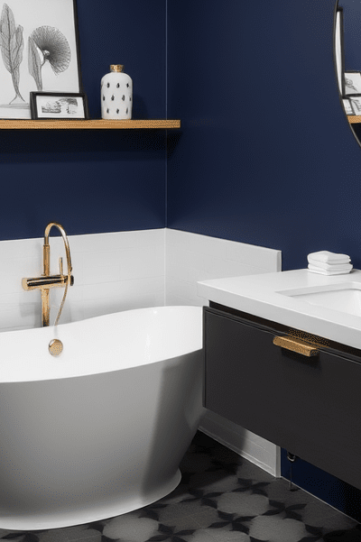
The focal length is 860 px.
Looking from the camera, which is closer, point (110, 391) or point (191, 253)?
point (110, 391)

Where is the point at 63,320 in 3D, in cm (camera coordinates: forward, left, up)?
(379, 51, -21)

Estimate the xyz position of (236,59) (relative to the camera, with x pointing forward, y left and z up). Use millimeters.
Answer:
(3542, -233, 883)

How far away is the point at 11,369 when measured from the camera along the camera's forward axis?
345 cm

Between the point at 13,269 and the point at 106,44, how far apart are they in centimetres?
109

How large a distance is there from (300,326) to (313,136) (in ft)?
3.33

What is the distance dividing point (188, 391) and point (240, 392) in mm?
478

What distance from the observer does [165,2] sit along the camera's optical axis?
12.9 ft

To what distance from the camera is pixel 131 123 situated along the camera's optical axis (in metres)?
3.69

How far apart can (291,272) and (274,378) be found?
0.61 metres

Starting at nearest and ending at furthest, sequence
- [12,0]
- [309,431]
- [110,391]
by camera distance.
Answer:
[309,431], [110,391], [12,0]

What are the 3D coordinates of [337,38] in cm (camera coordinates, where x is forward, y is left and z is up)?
(298, -55, 82)

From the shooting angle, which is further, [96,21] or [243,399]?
[96,21]

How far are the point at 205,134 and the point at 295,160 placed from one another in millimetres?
612

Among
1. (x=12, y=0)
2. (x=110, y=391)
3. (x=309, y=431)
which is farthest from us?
(x=12, y=0)

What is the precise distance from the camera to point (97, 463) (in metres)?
3.02

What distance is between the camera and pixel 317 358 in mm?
2373

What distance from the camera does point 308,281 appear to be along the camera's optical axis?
115 inches

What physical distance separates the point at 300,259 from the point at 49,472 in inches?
47.4

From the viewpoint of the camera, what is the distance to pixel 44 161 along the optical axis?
369 centimetres

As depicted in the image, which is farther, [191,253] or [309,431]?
[191,253]

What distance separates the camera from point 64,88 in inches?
143

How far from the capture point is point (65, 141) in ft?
12.2
